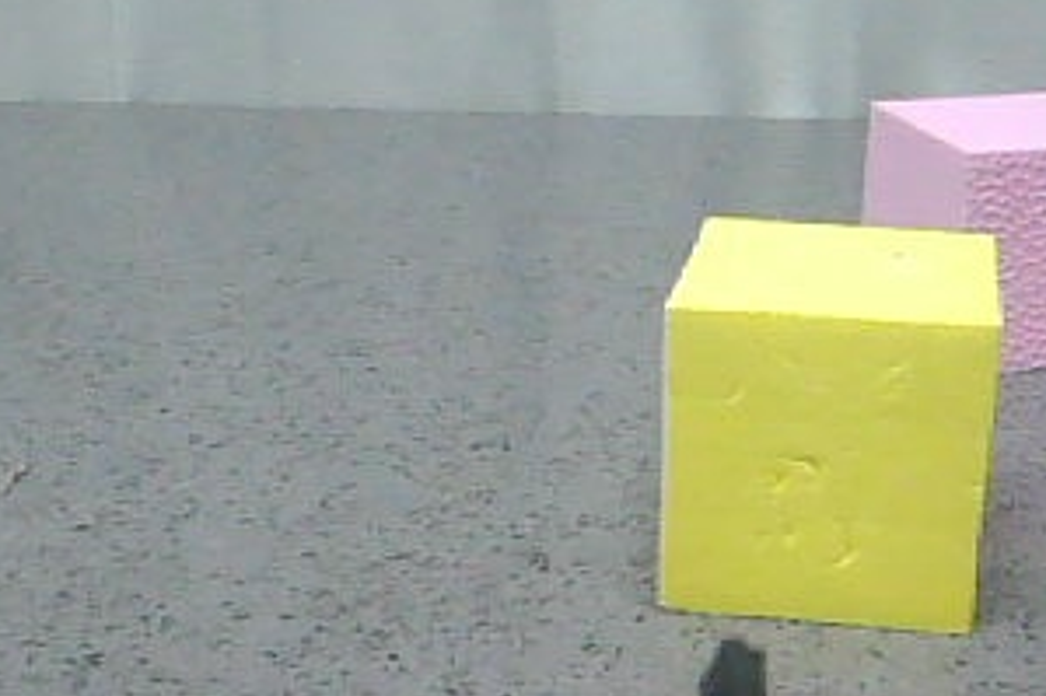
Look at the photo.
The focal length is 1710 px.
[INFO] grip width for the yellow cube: 58 mm
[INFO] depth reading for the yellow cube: 303 mm
